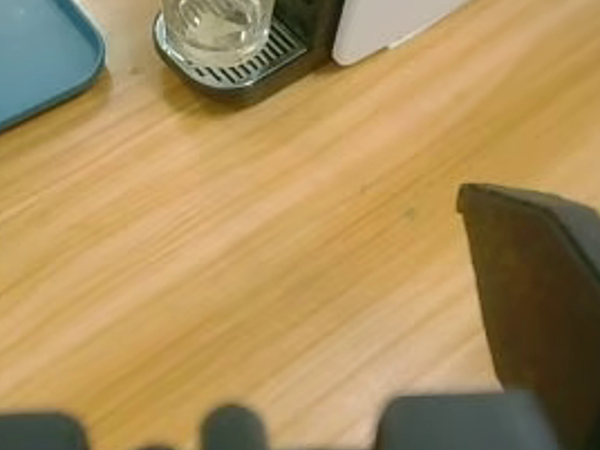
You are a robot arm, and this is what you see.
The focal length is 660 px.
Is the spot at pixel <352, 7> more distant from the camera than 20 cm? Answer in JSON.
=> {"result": true}
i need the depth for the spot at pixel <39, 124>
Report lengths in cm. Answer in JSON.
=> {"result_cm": 39.4}
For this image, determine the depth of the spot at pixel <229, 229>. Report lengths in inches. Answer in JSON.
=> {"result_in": 14.9}
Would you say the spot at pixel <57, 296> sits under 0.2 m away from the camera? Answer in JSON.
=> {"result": false}
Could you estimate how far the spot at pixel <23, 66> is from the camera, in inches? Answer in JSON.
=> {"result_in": 16.2}
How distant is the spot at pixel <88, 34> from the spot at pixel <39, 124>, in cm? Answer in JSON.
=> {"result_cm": 7.4}
